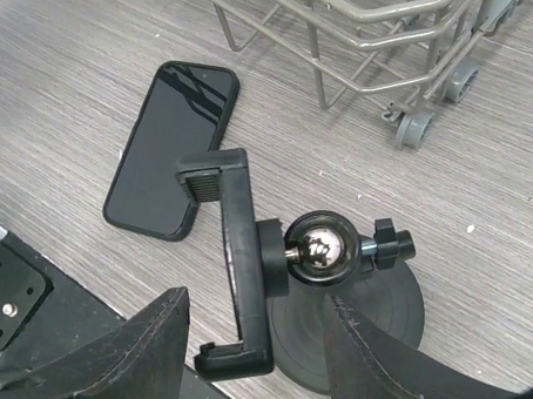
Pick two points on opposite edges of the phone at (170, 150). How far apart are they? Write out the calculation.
Physical size ≈ 14.9 cm
Edges: (142, 232), (200, 65)
Size in the image = √((200 - 142)² + (232 - 65)²) = 177 px
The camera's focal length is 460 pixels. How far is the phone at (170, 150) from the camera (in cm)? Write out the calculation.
Distance from the camera = focal length × physical size / size in the image = 460 × 14.9 / 177 = 38.7 cm
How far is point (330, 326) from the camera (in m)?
0.132
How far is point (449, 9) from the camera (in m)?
0.206
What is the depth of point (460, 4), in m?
0.208
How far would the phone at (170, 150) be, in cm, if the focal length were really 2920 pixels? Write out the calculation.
Distance from the camera = focal length × physical size / size in the image = 2920 × 14.9 / 177 = 245.8 cm
